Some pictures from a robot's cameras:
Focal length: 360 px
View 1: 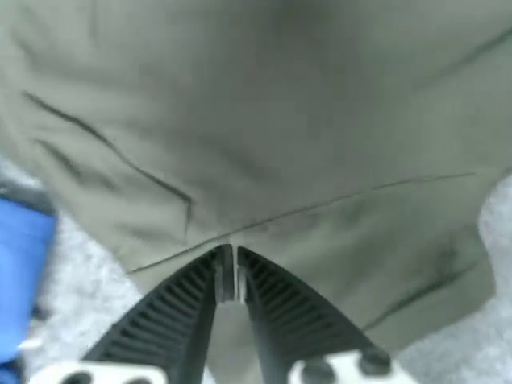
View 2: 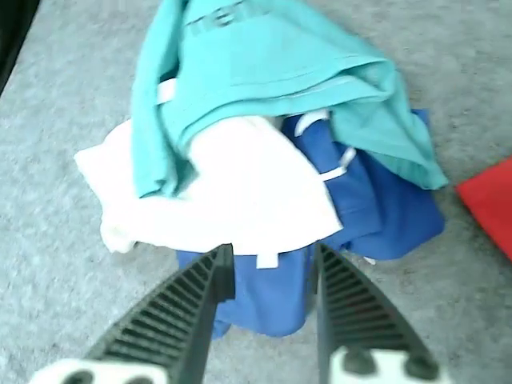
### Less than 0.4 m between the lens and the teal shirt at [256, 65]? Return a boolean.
True

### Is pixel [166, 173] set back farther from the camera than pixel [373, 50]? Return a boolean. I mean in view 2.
False

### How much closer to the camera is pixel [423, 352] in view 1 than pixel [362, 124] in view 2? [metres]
0.073 m.

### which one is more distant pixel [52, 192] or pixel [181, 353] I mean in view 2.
Pixel [52, 192].

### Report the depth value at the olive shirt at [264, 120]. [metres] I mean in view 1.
0.143 m.

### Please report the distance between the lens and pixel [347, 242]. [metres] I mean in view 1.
0.153 m.

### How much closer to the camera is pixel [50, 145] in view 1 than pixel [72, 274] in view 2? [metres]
0.175 m.

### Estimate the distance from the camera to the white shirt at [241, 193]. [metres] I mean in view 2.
0.231 m.

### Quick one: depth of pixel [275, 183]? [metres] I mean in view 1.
0.149 m.

